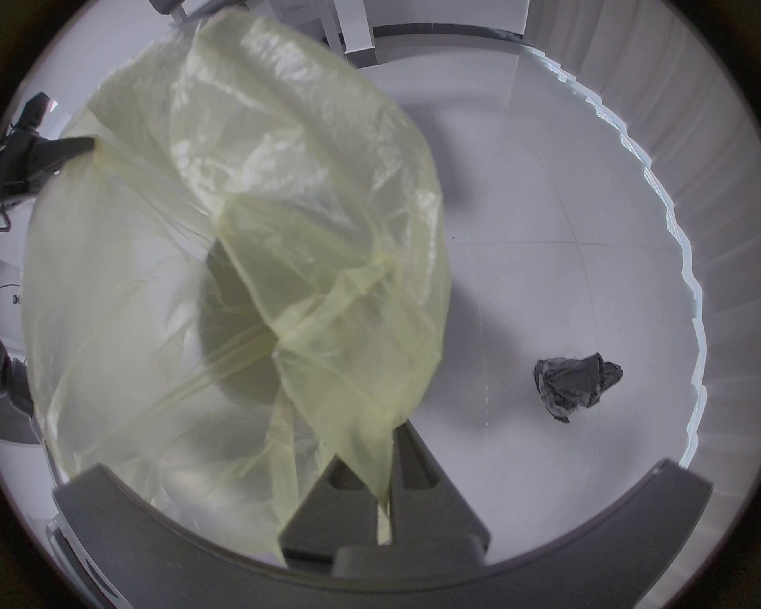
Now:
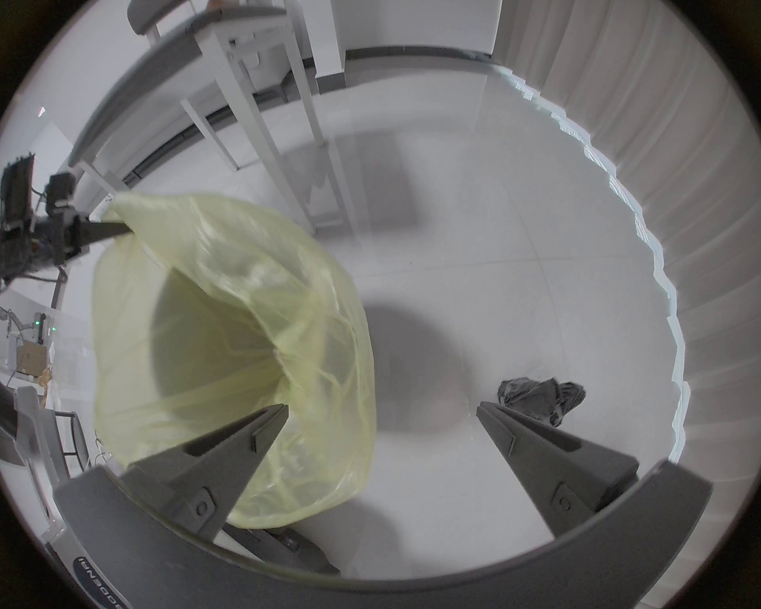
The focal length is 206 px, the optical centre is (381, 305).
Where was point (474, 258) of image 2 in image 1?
[514, 236]
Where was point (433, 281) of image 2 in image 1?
[474, 256]
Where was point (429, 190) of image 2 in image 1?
[469, 166]
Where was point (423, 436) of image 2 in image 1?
[457, 411]
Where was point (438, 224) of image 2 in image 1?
[479, 200]
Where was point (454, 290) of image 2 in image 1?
[495, 266]
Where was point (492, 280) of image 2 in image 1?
[531, 259]
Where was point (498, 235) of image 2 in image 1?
[538, 215]
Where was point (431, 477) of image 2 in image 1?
[461, 454]
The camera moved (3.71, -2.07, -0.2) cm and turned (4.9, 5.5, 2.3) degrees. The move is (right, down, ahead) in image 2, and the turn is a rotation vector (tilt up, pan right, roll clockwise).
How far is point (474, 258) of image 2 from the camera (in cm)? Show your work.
Same point in image 1: (514, 236)
Lens distortion: too large to triangulate
Depth ≈ 40.8 cm
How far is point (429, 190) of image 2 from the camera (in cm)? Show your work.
Same point in image 1: (469, 166)
Lens distortion: too large to triangulate
Depth ≈ 46.6 cm
